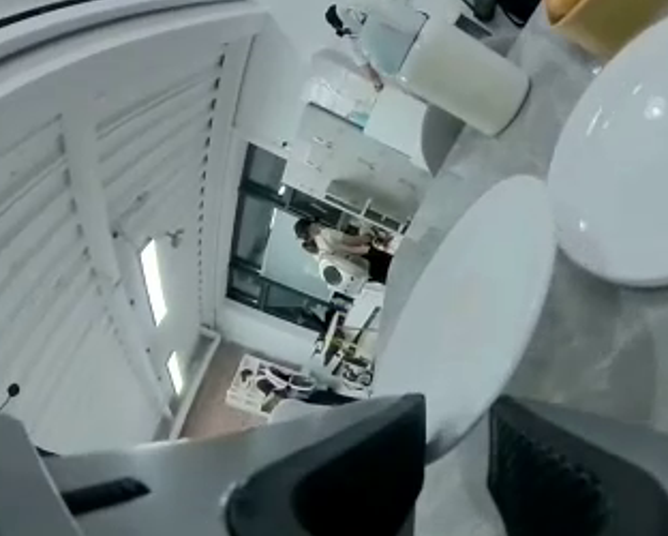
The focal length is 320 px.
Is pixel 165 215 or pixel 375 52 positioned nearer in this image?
pixel 375 52

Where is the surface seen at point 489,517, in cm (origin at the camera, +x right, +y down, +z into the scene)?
(7.0, 13.6, 13.7)

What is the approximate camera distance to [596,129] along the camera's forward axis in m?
0.132

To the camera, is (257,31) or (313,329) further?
(313,329)

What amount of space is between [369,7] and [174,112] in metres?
3.123

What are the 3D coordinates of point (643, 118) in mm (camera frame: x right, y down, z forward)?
(145, -74, 98)

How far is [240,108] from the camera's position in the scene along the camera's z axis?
3354 millimetres

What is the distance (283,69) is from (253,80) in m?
0.363

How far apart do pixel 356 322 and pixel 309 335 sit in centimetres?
90.0

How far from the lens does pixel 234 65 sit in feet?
9.839

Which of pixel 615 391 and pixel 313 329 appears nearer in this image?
pixel 615 391

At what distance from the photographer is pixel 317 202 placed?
3980 millimetres

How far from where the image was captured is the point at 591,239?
11.5 centimetres

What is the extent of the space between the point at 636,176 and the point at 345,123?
9.619ft

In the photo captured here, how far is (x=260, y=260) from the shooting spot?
476.5cm

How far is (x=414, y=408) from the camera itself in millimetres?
98

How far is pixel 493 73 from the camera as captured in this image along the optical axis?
26.1 cm

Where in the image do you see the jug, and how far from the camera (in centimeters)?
(463, 78), 27.0 centimeters
